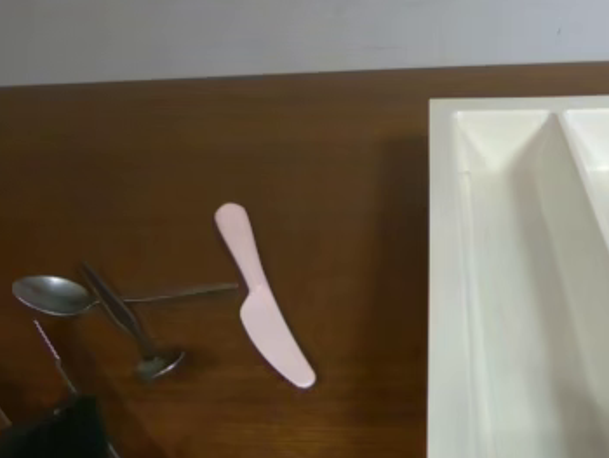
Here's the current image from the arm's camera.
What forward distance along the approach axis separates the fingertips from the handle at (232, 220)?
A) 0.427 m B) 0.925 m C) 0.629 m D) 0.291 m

D)

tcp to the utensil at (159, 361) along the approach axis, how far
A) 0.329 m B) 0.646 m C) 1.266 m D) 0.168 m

D)

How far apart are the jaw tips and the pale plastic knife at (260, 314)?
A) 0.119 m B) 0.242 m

B)

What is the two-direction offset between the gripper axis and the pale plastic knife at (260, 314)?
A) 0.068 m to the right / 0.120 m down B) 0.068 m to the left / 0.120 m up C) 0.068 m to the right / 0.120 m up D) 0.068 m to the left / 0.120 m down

D)

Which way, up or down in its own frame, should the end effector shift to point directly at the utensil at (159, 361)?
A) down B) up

A)

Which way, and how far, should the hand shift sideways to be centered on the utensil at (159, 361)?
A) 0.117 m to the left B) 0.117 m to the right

A)

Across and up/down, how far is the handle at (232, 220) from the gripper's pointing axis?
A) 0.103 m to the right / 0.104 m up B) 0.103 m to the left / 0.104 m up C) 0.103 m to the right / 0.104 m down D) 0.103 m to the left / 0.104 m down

D)

